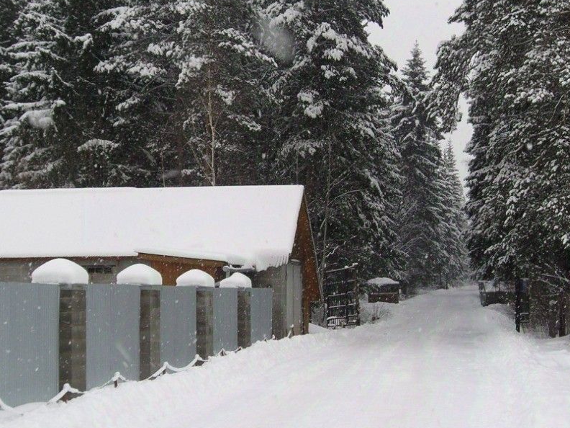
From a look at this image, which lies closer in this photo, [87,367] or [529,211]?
[87,367]

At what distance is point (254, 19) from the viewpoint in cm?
3537

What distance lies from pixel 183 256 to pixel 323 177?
44.8 ft

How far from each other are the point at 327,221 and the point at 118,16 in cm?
1404

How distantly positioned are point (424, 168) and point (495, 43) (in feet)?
127

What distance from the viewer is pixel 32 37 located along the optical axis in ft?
132

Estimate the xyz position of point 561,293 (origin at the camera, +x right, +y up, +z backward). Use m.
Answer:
(9.46, -2.72, -24.18)

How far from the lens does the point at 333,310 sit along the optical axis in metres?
36.9

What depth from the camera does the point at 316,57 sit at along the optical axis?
1282 inches

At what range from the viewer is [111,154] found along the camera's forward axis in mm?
38602

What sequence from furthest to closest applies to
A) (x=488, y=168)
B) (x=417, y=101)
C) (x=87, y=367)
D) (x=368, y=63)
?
(x=417, y=101)
(x=368, y=63)
(x=488, y=168)
(x=87, y=367)

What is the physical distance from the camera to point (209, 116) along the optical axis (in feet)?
111

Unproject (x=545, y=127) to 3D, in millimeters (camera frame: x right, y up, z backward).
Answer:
(7367, 2433, -20189)

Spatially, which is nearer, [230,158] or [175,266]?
[175,266]

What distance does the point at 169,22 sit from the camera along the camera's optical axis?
3721 cm

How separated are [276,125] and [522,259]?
15.2m

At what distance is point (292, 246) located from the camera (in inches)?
1030

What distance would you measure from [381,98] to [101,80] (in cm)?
1478

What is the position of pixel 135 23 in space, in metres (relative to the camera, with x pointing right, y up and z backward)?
(-6.98, 8.93, -35.22)

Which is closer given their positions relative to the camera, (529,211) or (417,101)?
(529,211)

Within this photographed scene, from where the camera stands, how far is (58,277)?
11767 mm

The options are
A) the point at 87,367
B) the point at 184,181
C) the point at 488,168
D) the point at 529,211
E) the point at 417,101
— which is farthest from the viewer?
the point at 417,101

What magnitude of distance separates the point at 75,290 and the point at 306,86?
74.7 feet
